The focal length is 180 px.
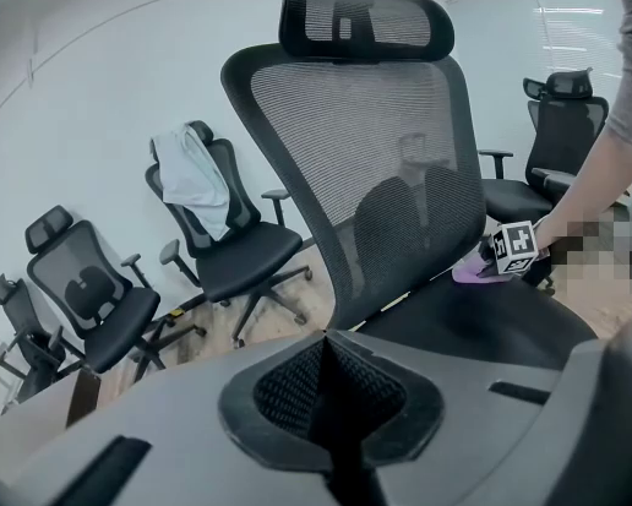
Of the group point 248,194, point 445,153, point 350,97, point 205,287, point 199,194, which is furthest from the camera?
point 248,194

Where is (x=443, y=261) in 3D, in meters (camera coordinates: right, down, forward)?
(0.297, 0.023, 0.379)

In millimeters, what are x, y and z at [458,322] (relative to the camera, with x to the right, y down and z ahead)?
(312, 159, 336)

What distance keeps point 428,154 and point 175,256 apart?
2.783 feet

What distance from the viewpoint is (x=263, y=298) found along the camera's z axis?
1227mm

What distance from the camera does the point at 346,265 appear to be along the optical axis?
0.291m

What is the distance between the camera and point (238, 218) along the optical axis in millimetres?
1051

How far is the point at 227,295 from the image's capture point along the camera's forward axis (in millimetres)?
704

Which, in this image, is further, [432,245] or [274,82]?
[432,245]

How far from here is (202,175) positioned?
2.820 feet

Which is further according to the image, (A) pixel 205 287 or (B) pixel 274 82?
(A) pixel 205 287

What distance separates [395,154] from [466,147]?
20.9cm

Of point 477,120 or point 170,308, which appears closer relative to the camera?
point 170,308

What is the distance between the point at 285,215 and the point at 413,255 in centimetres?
105.7

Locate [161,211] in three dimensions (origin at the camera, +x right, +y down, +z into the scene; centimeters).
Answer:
(-95.9, -24.3, 94.4)

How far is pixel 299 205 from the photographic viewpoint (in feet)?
0.834

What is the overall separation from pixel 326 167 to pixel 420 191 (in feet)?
0.614

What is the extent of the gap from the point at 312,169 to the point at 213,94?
1124 millimetres

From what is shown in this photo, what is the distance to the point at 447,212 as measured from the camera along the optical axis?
33.2 centimetres

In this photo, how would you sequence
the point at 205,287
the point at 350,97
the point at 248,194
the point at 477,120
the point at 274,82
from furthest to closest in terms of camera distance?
the point at 477,120, the point at 248,194, the point at 205,287, the point at 350,97, the point at 274,82

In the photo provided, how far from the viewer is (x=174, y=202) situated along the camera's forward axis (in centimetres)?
80.4

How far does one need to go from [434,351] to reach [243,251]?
0.867 meters

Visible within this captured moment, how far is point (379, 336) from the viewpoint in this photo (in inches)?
14.78
